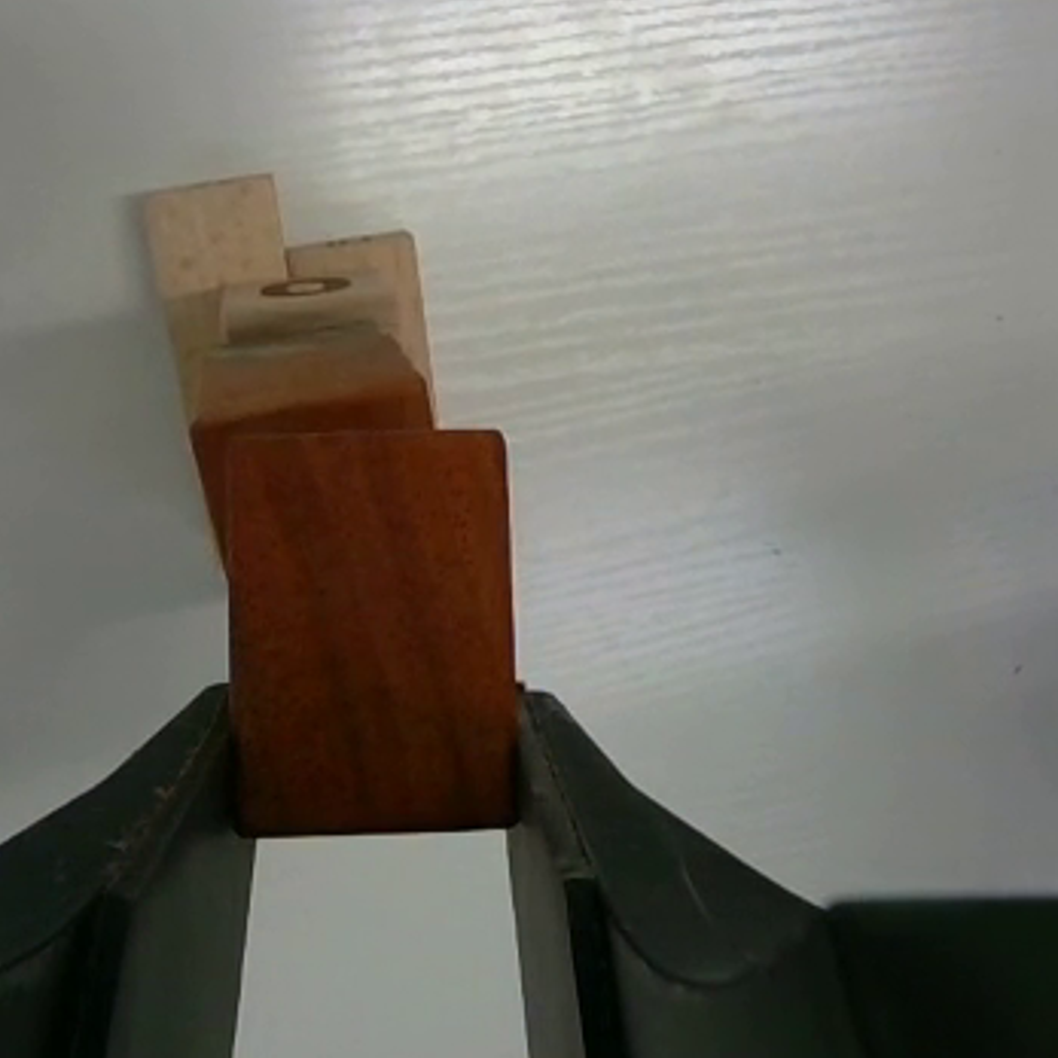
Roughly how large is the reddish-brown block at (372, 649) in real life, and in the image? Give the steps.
Actual span ≈ 4.3 cm
Edge pixels: (366, 436), (378, 832)
Apparent span = √((378 - 366)² + (832 - 436)²) = 396 px
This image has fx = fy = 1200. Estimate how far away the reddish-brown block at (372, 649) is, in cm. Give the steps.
Distance from the camera = focal length · actual span / apparent span = 1200 · 4.3 / 396 = 13.0 cm
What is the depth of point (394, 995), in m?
0.307
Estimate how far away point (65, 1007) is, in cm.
7.0
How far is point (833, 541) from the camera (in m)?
0.277
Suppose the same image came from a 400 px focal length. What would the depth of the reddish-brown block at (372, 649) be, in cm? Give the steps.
Distance from the camera = focal length · actual span / apparent span = 400 · 4.3 / 396 = 4.3 cm
